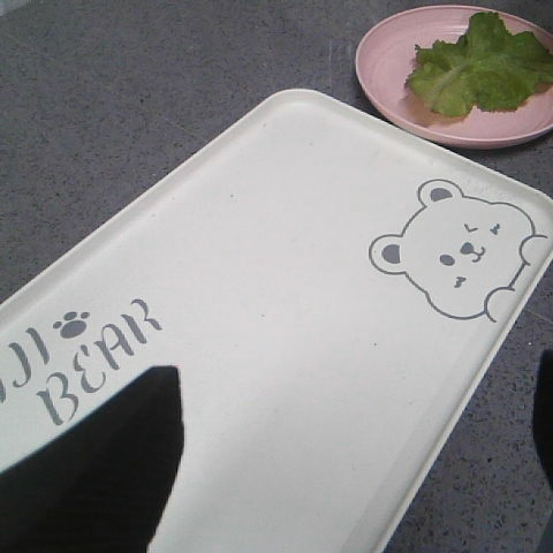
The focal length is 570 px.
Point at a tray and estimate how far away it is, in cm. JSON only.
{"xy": [305, 267], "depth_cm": 39.0}
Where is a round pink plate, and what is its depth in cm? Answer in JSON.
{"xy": [385, 52], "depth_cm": 53.2}
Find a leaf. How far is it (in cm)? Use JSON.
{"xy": [492, 69], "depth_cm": 50.4}
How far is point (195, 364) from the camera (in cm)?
34.4
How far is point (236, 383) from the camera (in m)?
0.337
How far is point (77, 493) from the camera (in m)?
0.078
